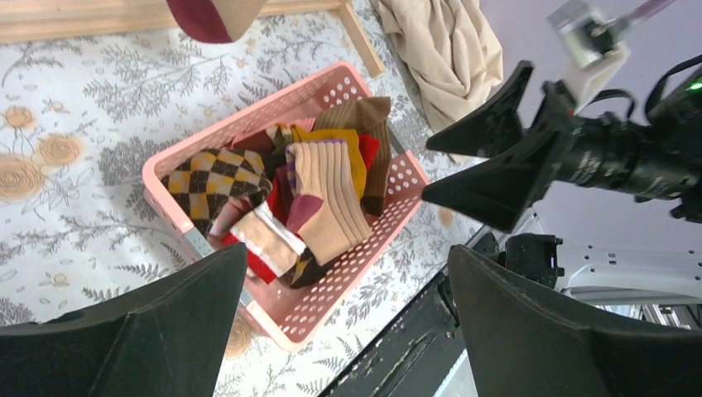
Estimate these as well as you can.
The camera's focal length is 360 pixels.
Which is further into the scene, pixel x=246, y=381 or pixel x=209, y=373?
pixel x=246, y=381

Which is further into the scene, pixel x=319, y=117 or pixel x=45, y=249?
pixel x=319, y=117

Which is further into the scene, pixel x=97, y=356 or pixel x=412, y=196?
pixel x=412, y=196

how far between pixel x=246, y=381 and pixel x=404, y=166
~0.322 m

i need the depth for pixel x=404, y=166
~0.492 m

